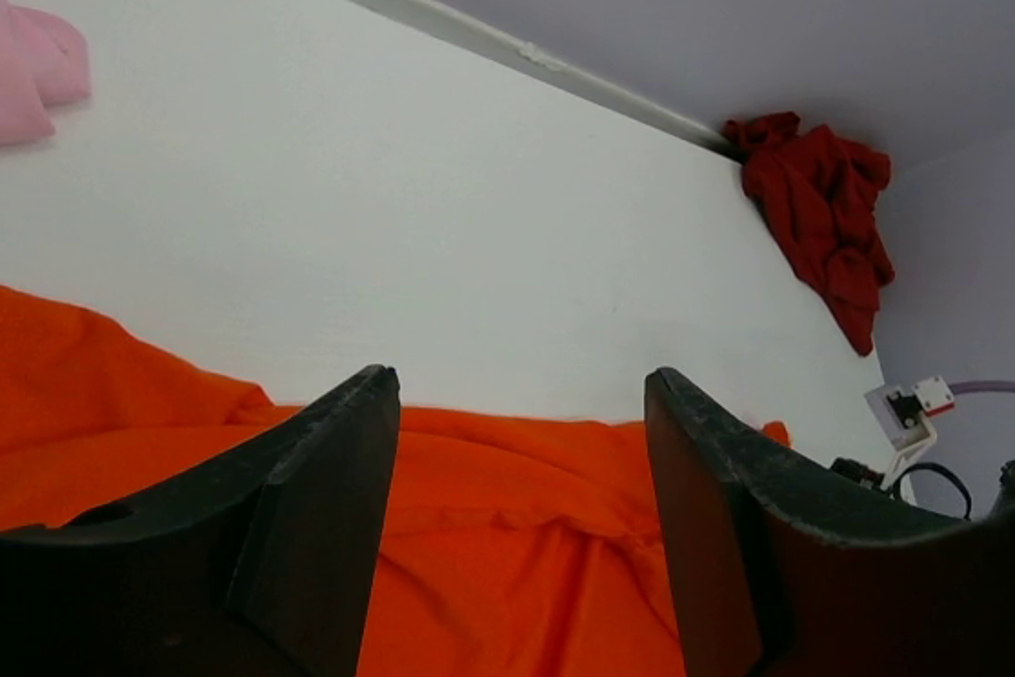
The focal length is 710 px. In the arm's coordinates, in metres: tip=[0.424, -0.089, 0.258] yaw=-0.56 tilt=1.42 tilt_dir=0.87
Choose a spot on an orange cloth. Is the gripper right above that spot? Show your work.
Orange cloth: pixel (522, 599)
Spot straight below the gripper: (188, 526)
Error right in the picture: about 0.193 m
Error up in the picture: about -0.022 m
Picture right, in the arm's axes = (cos(yaw), sin(yaw)) = (cos(-0.56), sin(-0.56)) = (0.847, -0.531)
Picture up, in the arm's axes = (-sin(yaw), cos(yaw)) = (0.531, 0.847)
Move = error right * picture right + error up * picture up = 0.193 * (0.847, -0.531) + (-0.022) * (0.531, 0.847) = (0.152, -0.121) m
New position = tip + move = (0.424, -0.089) + (0.152, -0.121) = (0.576, -0.210) m
Length of the move = sqrt(0.152^2 + (-0.121)^2) = 0.194 m
Lined up (within 0.02 m)? 0.194 >= 0.02, so no
